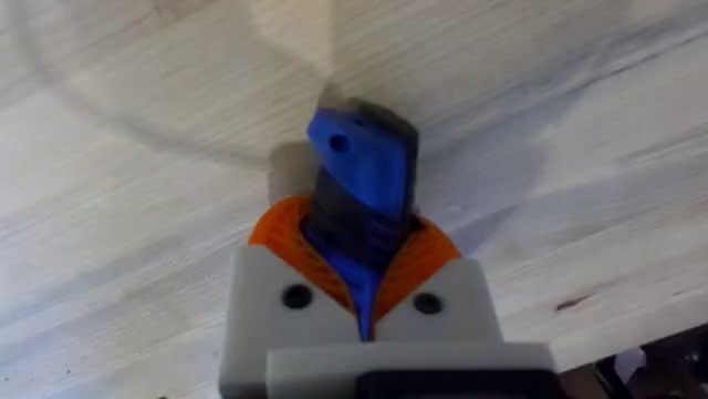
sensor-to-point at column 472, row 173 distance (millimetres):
196
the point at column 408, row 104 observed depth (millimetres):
172
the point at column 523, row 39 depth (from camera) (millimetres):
163
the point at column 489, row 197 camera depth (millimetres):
205
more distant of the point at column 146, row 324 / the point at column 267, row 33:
point at column 146, row 324
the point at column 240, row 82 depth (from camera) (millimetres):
158
